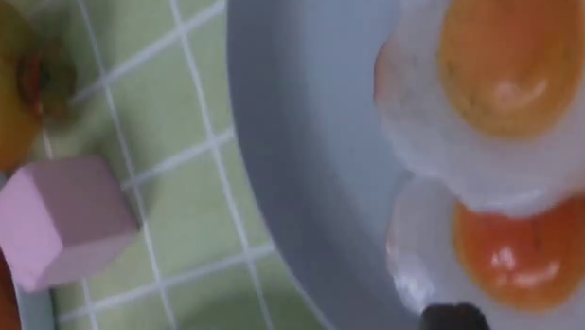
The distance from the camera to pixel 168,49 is 11.8 inches.
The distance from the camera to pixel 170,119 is 12.0 inches.
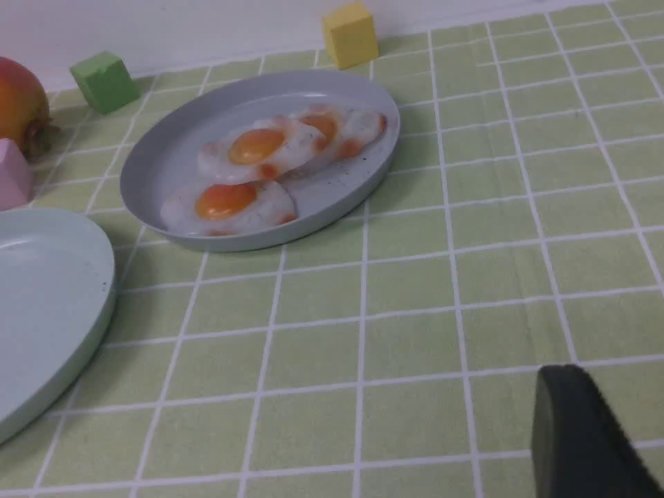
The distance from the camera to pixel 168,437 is 11.2 inches.
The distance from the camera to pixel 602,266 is 11.8 inches.
